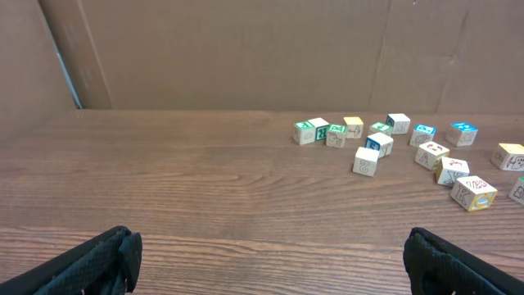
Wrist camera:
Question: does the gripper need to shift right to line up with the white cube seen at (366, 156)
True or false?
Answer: True.

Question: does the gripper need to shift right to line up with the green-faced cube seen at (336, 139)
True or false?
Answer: True.

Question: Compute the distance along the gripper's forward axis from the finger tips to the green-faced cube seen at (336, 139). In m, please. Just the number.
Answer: 0.351

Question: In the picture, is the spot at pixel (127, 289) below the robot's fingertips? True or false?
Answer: True.

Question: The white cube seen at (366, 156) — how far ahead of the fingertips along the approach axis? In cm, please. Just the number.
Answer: 26.9

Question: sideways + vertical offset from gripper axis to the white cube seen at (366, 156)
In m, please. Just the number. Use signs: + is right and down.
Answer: (0.150, 0.108)

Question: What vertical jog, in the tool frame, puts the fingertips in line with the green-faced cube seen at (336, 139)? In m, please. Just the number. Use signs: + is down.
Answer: 0.118

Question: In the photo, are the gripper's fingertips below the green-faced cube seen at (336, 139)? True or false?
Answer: True.

